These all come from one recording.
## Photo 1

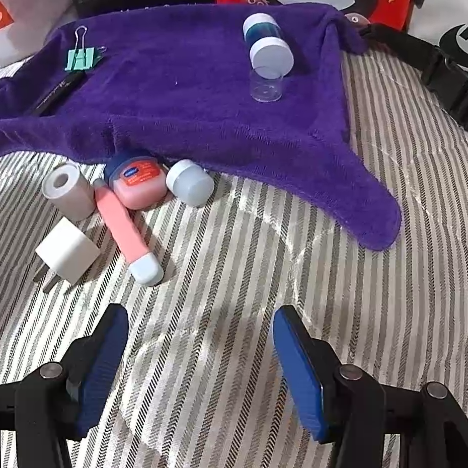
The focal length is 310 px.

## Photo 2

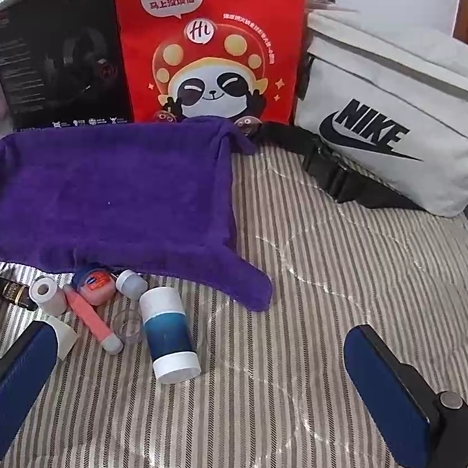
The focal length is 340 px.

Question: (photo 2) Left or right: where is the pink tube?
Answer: left

